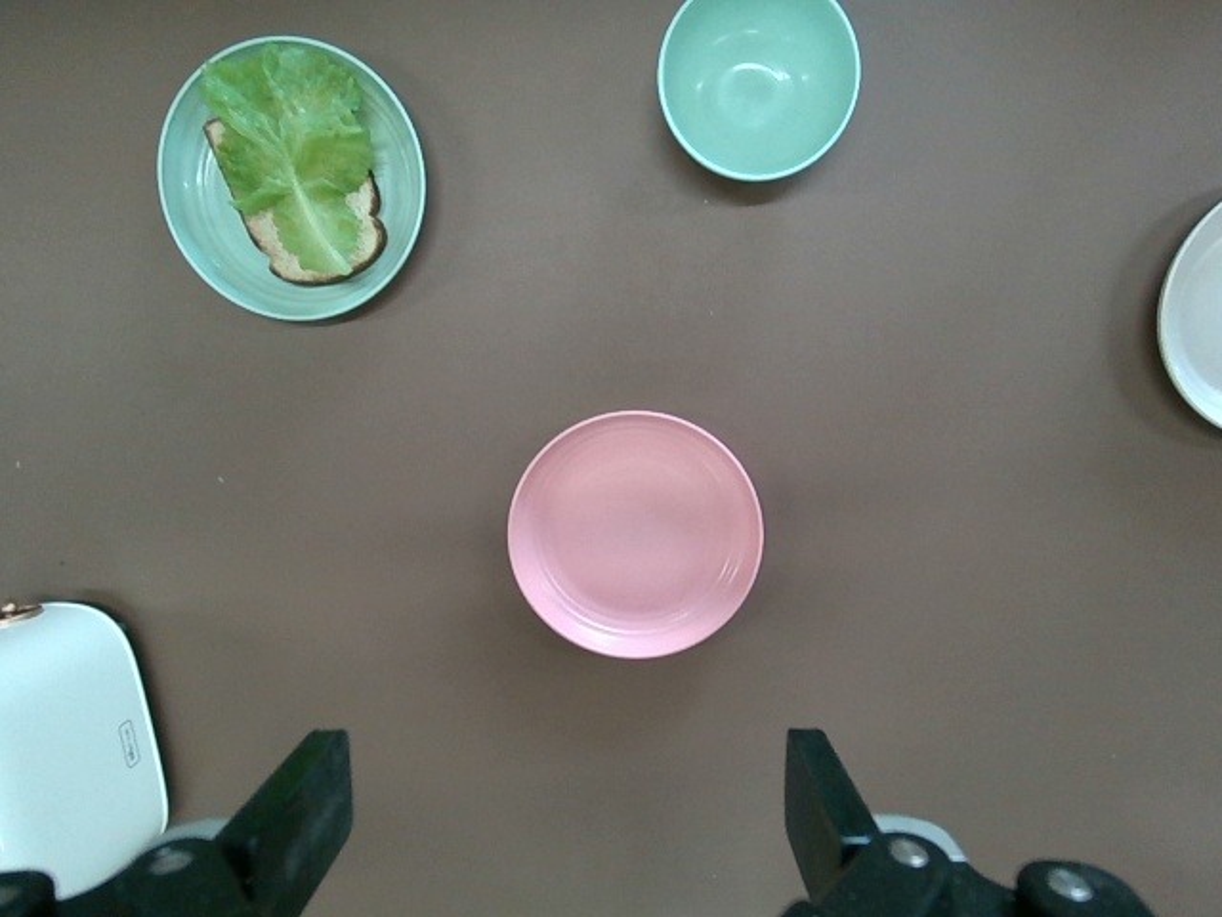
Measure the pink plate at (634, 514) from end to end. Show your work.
Real size ≈ 19.8 cm
Edge pixels: (547, 446), (725, 624)
Apparent size = √((725 - 547)² + (624 - 446)²) = 252 px
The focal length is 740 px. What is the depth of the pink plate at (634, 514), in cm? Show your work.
Depth = focal length · real size / apparent size = 740 · 19.8 / 252 = 58.1 cm
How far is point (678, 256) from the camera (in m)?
0.562
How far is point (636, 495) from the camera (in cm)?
59.2
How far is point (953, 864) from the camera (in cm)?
10.3
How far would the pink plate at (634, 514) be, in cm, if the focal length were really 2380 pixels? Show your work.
Depth = focal length · real size / apparent size = 2380 · 19.8 / 252 = 187.0 cm
